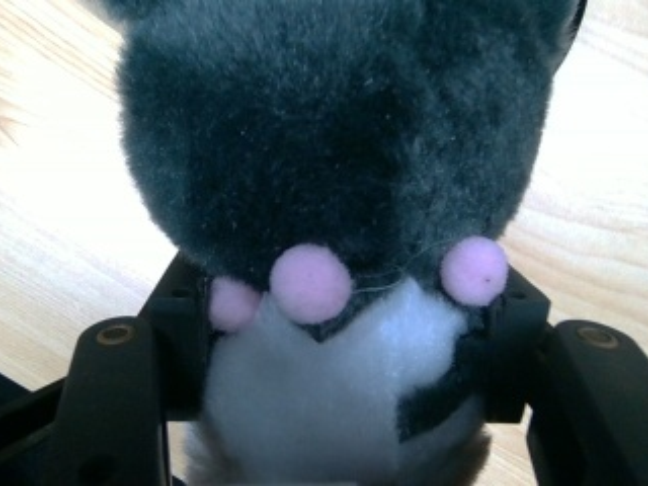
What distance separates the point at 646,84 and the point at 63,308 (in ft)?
1.153

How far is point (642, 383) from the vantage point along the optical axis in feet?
0.203

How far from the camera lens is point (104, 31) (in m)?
0.236

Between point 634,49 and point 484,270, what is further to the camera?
point 634,49

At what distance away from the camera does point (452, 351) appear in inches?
3.02

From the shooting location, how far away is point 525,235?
0.253 metres

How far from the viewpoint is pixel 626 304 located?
0.259 meters

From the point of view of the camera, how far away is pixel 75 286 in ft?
0.837

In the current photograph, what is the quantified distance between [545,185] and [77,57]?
270mm

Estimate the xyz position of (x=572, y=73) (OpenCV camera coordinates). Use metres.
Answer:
(0.131, -0.090, 0.242)

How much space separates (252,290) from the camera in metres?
0.077

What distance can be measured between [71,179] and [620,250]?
31.4 cm

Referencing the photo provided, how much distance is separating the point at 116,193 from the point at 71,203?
0.028m

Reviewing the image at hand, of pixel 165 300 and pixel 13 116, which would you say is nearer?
pixel 165 300

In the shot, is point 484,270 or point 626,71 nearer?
point 484,270

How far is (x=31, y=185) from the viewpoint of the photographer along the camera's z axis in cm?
24.7

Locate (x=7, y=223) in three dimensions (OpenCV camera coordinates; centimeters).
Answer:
(-19.1, -1.2, 25.0)
